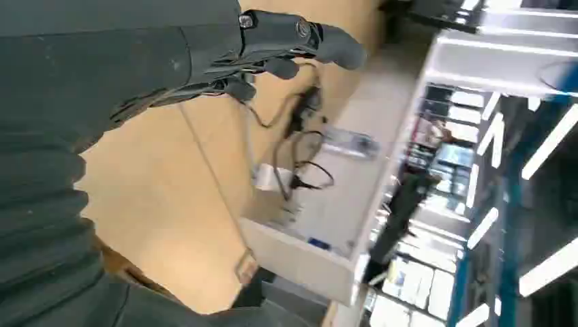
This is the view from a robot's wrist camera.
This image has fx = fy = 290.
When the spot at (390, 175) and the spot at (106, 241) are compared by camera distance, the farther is the spot at (390, 175).
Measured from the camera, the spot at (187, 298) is 0.49 metres away.
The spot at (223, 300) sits 0.62 metres from the camera.
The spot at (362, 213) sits 0.71 metres from the camera.
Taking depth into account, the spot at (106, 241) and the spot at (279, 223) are 0.44 metres apart.
